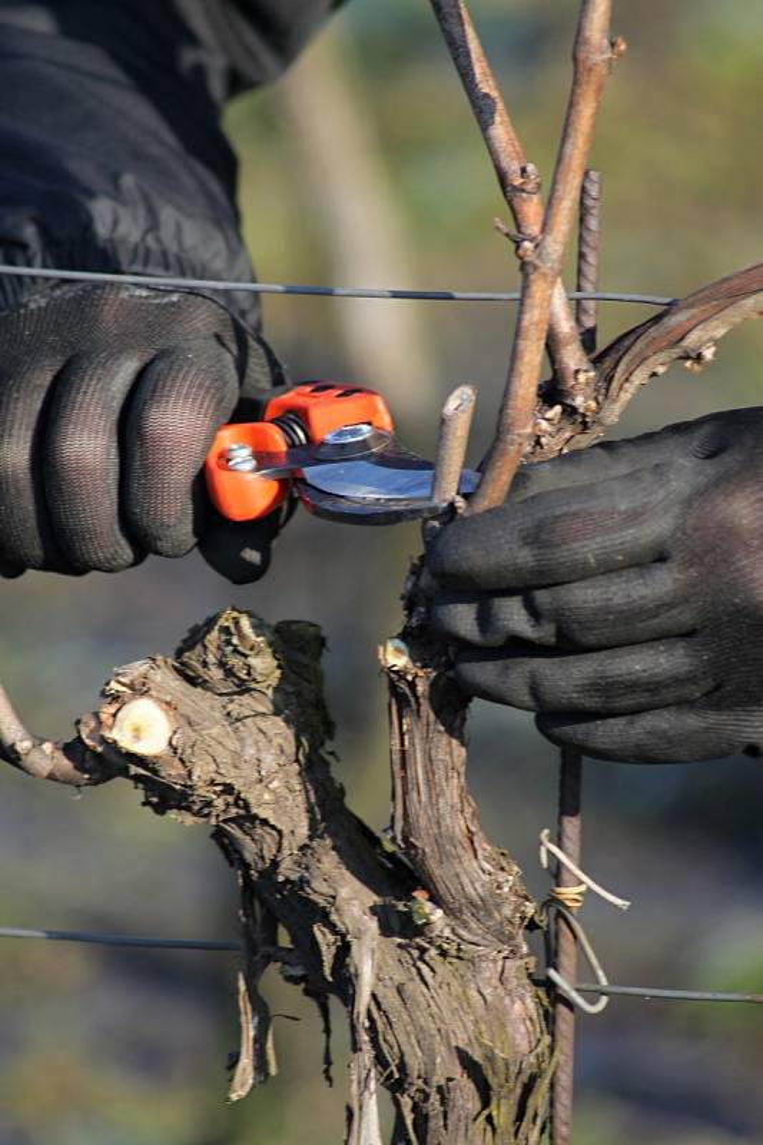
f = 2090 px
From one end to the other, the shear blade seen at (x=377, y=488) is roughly 6.0 cm.
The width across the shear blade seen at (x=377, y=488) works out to 2.2 cm.
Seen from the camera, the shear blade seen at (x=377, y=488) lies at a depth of 69.4 cm.
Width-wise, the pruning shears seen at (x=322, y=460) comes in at 4.6 cm.
